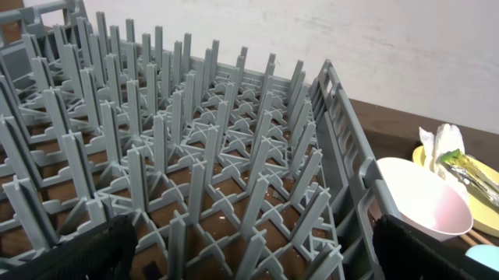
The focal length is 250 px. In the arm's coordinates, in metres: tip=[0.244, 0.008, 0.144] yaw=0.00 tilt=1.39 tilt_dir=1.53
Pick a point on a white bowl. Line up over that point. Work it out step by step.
White bowl: pixel (425, 197)
Where the gripper would land: below the picture
Offset right in the picture ≈ 0.268 m
Offset up in the picture ≈ 0.170 m
Picture right, in the arm's axes = (cos(yaw), sin(yaw)) = (cos(0.00), sin(0.00)) = (1.000, 0.000)
Picture up, in the arm's axes = (-sin(yaw), cos(yaw)) = (0.000, 1.000)
Move = offset right × picture right + offset up × picture up = 0.268 × (1.000, 0.000) + 0.170 × (0.000, 1.000) = (0.268, 0.170) m
Goal = tip + move = (0.244, 0.008) + (0.268, 0.170) = (0.512, 0.178) m
Length of the move = √(0.268² + 0.170²) = 0.317 m
Lined up before the move (within 0.02 m)? 0.317 ≥ 0.02, so no
